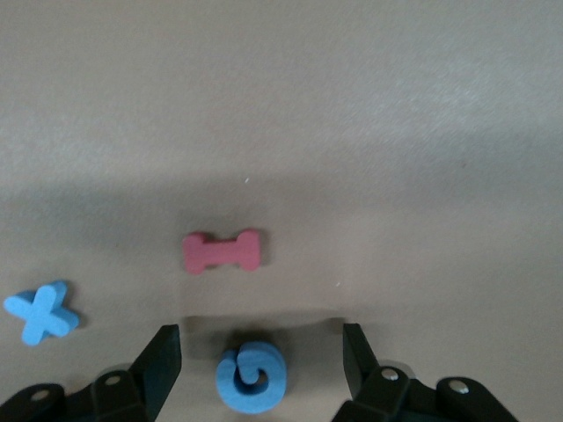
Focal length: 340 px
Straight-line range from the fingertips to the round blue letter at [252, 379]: 2 centimeters.
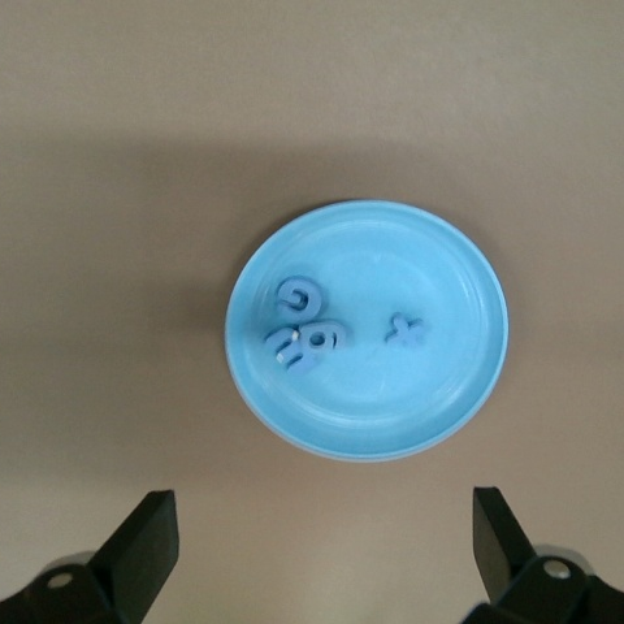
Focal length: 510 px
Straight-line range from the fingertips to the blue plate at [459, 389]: 23 centimeters.
